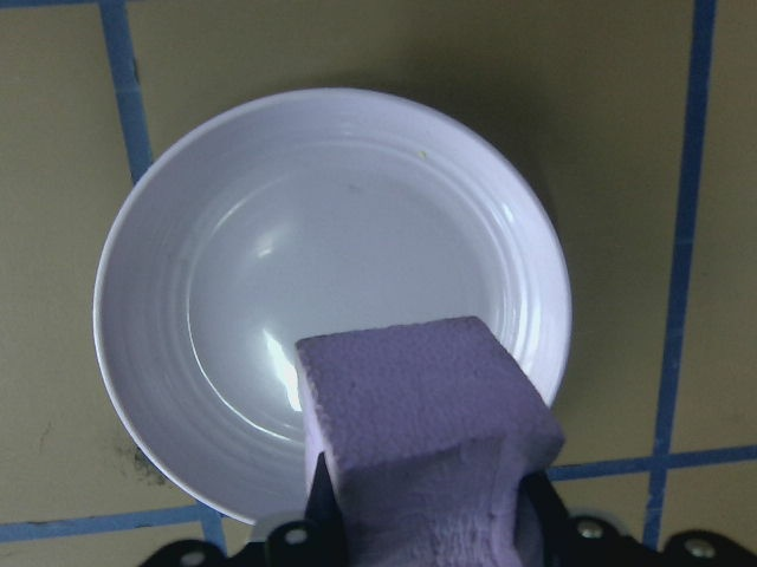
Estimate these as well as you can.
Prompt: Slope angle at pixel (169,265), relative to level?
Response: 31°

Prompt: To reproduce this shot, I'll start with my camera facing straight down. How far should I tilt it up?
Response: 18°

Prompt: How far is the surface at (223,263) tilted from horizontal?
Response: 8°

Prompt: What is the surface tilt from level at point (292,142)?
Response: 30°

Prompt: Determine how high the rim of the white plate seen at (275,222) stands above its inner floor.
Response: 2.3cm

